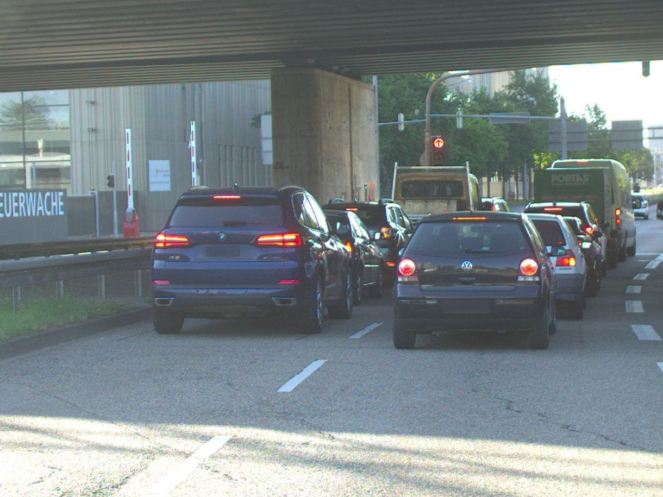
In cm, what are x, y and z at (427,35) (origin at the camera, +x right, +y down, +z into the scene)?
(213, -467, 4109)

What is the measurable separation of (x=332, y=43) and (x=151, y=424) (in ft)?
101

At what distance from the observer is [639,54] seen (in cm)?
4911

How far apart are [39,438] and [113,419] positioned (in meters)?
1.09

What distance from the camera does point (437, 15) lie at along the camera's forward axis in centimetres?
3592

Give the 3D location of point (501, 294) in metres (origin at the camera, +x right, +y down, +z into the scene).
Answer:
(1.73, 0.47, 18.88)

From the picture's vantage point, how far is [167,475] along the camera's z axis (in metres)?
10.3

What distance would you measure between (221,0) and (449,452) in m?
22.0

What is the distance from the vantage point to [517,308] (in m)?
18.8

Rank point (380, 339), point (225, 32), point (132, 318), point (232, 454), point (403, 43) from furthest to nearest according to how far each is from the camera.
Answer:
1. point (403, 43)
2. point (225, 32)
3. point (132, 318)
4. point (380, 339)
5. point (232, 454)

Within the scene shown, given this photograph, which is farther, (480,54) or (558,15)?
(480,54)

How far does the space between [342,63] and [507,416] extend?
36048mm

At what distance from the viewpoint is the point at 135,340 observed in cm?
2031

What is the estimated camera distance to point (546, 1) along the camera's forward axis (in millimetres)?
33899

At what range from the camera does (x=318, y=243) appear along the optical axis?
2135 cm

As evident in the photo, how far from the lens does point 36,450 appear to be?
11.3 m

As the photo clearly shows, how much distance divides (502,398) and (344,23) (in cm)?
2364

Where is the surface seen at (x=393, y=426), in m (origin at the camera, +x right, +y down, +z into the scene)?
(0.42, 1.20, 12.61)

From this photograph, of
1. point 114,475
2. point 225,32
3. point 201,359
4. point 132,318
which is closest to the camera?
point 114,475

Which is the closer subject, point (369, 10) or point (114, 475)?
point (114, 475)

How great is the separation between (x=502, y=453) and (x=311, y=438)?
4.69 feet

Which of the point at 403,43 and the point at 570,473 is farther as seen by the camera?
the point at 403,43

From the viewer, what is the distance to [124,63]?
156ft
